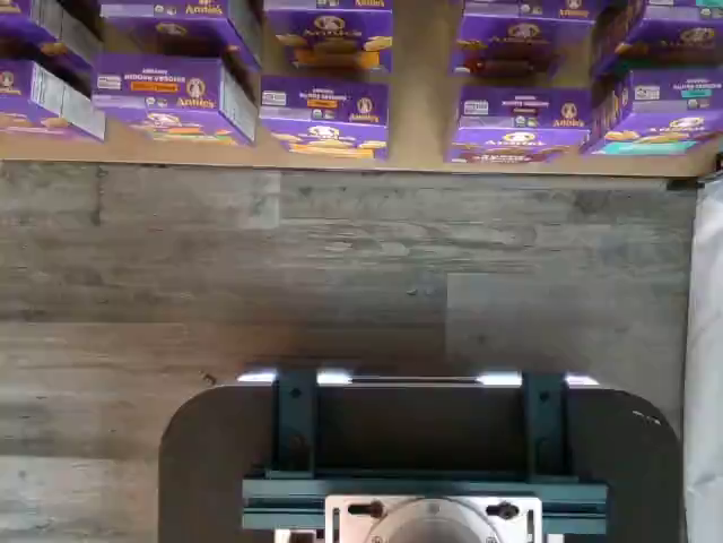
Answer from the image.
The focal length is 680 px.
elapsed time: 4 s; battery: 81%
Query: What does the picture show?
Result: Rows of purple Annie's boxes sit on a tan shelf above a grey wood-look floor, with a dark robot or gripper mount at the bottom.
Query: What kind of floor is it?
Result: Grey wood-look planks
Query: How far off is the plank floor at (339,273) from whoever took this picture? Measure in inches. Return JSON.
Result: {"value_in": 39.6}
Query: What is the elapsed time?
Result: 4 s
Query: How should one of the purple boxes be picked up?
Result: Grip it gently by its sides so the cardboard isn't crushed.
